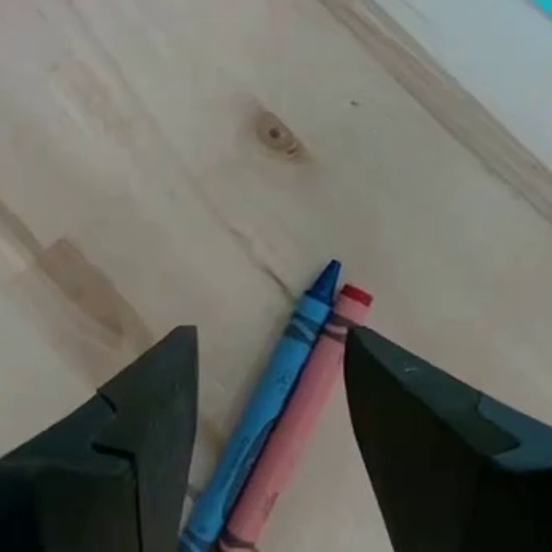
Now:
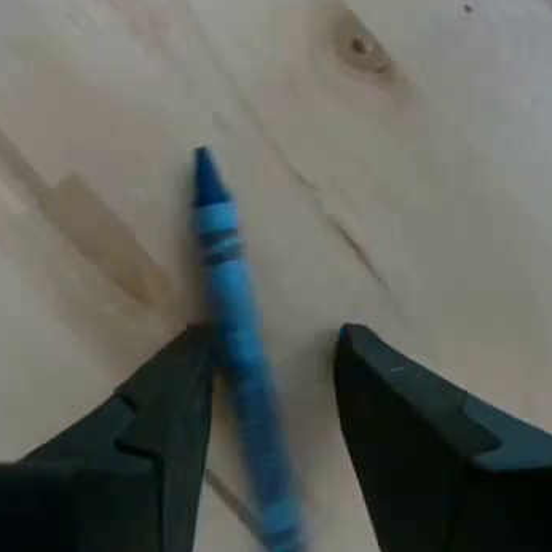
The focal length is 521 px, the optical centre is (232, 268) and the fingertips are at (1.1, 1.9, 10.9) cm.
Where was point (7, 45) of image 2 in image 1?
[9, 140]
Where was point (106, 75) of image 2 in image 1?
[86, 164]
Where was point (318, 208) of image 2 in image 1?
[247, 253]
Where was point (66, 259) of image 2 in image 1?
[58, 303]
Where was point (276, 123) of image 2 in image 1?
[213, 192]
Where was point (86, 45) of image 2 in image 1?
[72, 142]
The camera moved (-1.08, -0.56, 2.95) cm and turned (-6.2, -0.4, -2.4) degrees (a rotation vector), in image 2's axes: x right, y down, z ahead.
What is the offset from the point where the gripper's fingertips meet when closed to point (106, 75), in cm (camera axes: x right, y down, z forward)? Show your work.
Match in image 1: (86, 164)
Lens distortion: small
With the camera's turn undone = (86, 164) rotated by (6.2, 0.4, 2.4) degrees = (92, 98)
Parallax in y = 98 - 75 = 23 px
Pixels from centre = 98 - 268 = -170 px
Depth = (focal length * move down - pixels from centre * move ahead) / parallax = (521 * (-0.56) - (-170) * 2.95) / 23 = (-291.76 - (-501.5)) / 23 = 209.74 / 23 = 9.1 cm
Right of the camera = (x - centre x) * depth / focal length = (106 - 232) * 9.1 / 521 = -2.2 cm
Down from the camera = (y - centre y) * depth / focal length = (75 - 268) * 9.1 / 521 = -3.4 cm
From the fingertips = (right, down, depth) - fingertips = (-2.2, -3.4, 9.1) - (1.1, 1.9, 10.9) = (-3.3, -5.3, -1.8) cm
Between the fingers? no
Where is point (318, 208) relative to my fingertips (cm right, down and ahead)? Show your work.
Match in image 1: (247, 253)
Lens distortion: small
With the camera's turn undone = (247, 253) rotated by (6.2, 0.4, 2.4) degrees = (253, 197)
Parallax in x = 253 - 318 = -65 px
Pixels from centre = 253 - 232 = 21 px
Depth = (focal length * move right - pixels from centre * move ahead) / parallax = (521 * (-1.08) - 21 * 2.95) / (-65) = (-562.68 - 61.95) / (-65) = -624.63 / (-65) = 9.6 cm
Right of the camera = (x - centre x) * depth / focal length = (318 - 232) * 9.6 / 521 = 1.6 cm
Down from the camera = (y - centre y) * depth / focal length = (208 - 268) * 9.6 / 521 = -1.1 cm
From the fingertips = (right, down, depth) - fingertips = (1.6, -1.1, 9.6) - (1.1, 1.9, 10.9) = (0.5, -3.0, -1.3) cm
Between the fingers? no
